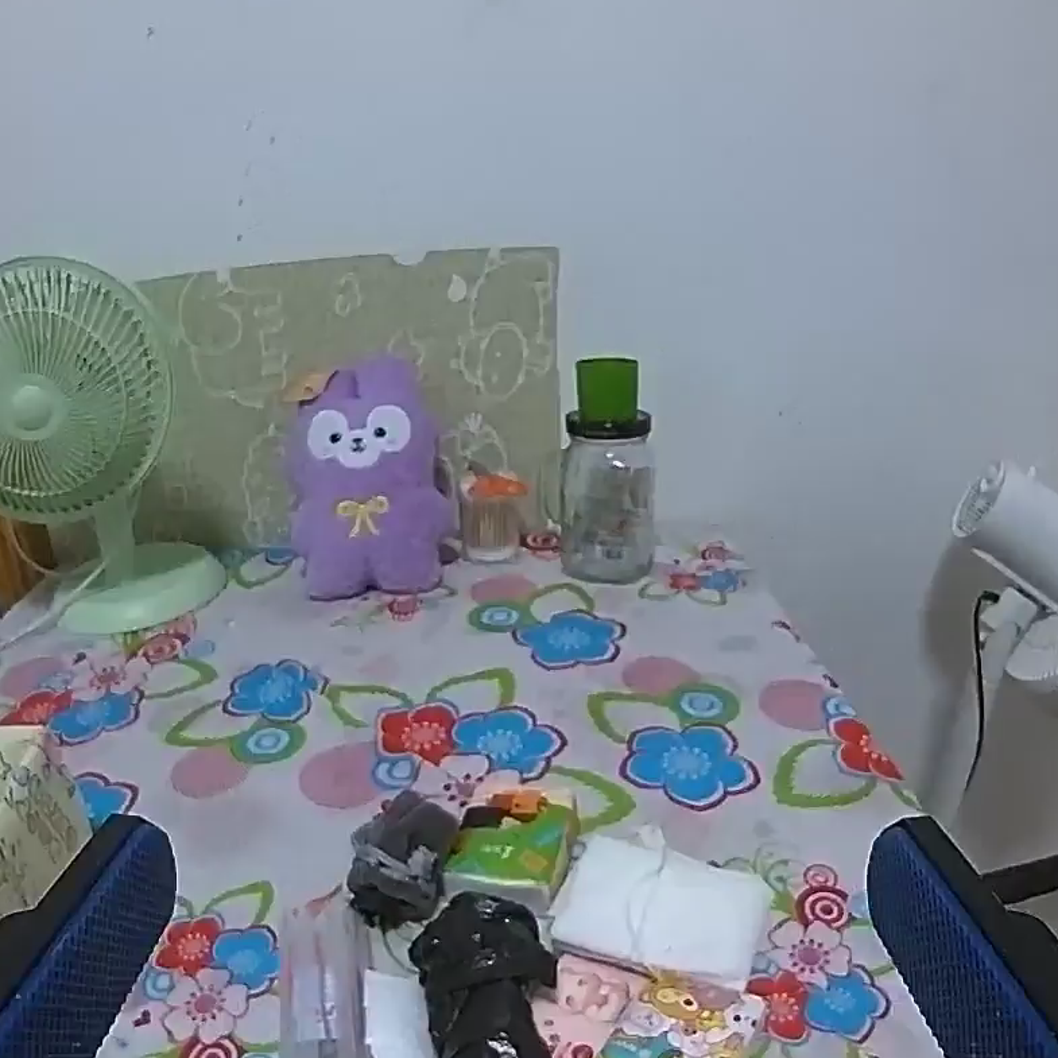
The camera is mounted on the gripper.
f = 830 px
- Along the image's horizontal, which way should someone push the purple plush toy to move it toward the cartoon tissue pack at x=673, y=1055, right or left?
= right
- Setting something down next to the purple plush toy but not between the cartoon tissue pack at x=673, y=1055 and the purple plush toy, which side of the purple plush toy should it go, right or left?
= left
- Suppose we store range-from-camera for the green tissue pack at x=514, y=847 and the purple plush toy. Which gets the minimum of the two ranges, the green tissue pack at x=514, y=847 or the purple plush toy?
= the green tissue pack
